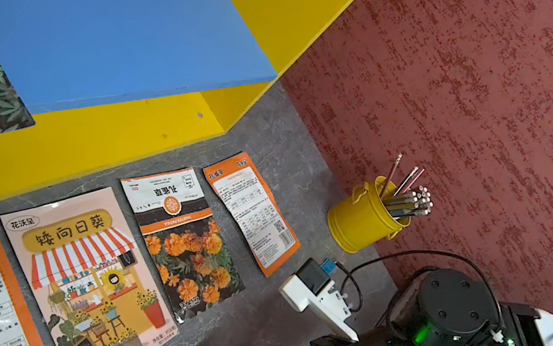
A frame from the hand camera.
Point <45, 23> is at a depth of 30.9 centimeters.
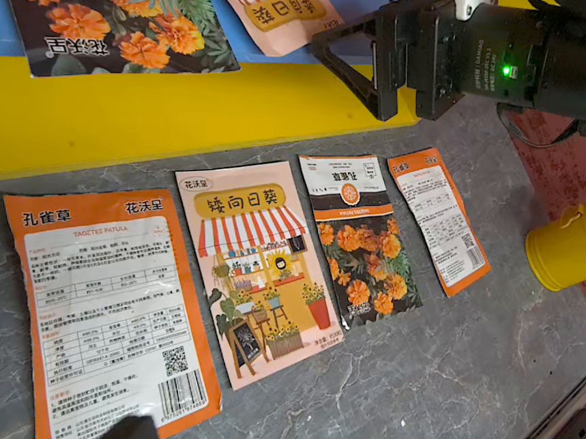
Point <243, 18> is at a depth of 31.2 centimeters.
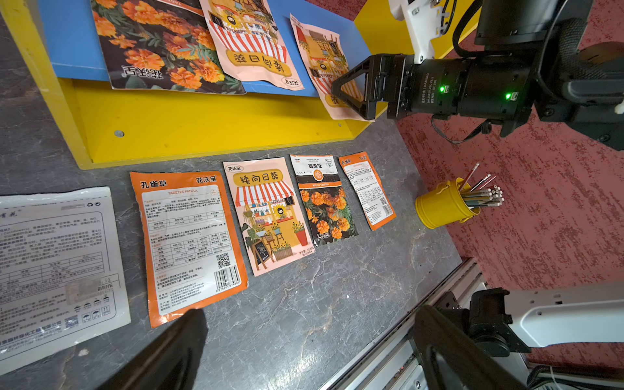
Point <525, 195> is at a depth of 56.7 centimeters.
